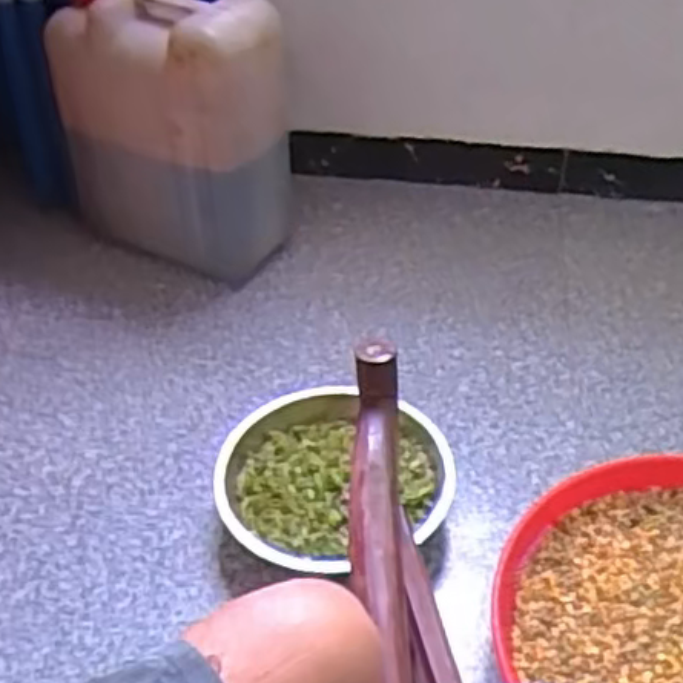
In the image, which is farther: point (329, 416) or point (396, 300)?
point (396, 300)

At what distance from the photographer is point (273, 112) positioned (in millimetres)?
1331

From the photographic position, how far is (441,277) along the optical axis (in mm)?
1460

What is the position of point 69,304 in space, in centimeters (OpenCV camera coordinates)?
(-39.1, -5.4, 136.8)

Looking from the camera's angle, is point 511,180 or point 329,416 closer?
point 329,416

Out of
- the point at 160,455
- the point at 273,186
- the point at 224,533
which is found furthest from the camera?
the point at 273,186

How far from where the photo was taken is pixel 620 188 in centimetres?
162.3

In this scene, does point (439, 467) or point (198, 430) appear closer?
point (439, 467)

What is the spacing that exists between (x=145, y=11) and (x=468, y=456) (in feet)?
2.316

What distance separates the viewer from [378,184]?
1.624 meters

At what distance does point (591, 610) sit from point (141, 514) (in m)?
0.526

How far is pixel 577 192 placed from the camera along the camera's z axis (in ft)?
5.331

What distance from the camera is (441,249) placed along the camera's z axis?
1.521 meters

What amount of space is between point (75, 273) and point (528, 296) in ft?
2.328

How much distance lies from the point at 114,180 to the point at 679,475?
2.893ft

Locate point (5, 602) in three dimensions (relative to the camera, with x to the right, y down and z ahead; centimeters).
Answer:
(-36.3, 28.2, 104.2)

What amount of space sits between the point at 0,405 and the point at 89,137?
1.287ft

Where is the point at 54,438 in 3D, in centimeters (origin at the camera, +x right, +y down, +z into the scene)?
(-36.0, 12.1, 119.8)

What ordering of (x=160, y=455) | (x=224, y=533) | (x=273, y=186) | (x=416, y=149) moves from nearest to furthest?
(x=224, y=533), (x=160, y=455), (x=273, y=186), (x=416, y=149)

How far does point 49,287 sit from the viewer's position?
4.897 feet

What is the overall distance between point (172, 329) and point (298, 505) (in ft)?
1.291

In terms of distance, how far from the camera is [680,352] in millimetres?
1348

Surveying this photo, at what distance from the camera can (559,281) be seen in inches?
57.31
